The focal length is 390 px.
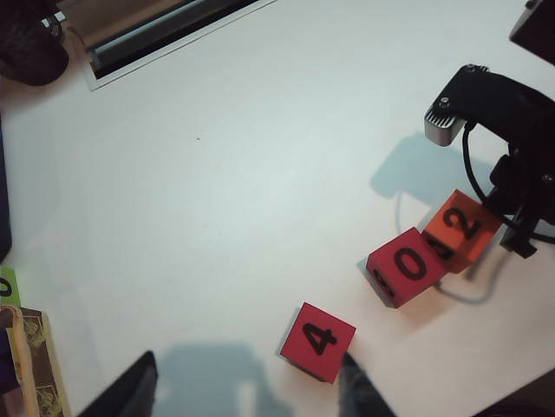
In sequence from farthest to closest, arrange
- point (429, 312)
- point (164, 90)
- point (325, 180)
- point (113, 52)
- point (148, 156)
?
point (113, 52) → point (164, 90) → point (148, 156) → point (325, 180) → point (429, 312)

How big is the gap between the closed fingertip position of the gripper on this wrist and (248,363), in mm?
319

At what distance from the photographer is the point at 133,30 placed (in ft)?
1.932

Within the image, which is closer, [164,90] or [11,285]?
[11,285]

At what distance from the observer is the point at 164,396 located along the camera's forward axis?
39.1cm

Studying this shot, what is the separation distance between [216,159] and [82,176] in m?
0.173

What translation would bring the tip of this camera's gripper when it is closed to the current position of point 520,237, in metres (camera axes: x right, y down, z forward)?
(0.171, -0.019, 0.177)

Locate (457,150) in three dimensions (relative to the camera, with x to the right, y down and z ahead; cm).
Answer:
(19.4, -6.6, 44.5)

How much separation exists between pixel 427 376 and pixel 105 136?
1.540ft

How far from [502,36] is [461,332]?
36.8cm

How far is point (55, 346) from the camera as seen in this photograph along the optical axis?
0.424 meters

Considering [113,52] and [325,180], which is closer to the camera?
[325,180]

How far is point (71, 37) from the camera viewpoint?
0.595 metres

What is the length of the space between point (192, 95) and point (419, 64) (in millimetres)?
293

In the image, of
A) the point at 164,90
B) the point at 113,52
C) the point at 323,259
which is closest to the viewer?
the point at 323,259

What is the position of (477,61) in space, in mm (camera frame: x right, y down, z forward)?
(236, -182, 485)

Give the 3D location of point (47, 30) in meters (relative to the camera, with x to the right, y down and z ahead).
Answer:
(-0.326, -0.245, 0.540)

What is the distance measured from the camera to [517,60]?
1.569 feet

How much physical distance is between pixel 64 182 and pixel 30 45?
0.191 m

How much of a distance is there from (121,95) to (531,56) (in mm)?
526

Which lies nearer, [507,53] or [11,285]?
[11,285]

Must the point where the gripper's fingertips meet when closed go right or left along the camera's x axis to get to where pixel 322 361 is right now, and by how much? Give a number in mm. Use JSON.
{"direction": "right", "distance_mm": 41}

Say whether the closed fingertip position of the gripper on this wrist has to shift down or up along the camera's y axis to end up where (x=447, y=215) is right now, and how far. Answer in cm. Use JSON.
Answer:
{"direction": "up", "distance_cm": 3.3}

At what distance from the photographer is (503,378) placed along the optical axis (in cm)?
35.7

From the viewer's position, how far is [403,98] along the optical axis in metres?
0.480

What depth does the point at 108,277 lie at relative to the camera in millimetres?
445

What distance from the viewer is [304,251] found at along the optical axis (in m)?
0.426
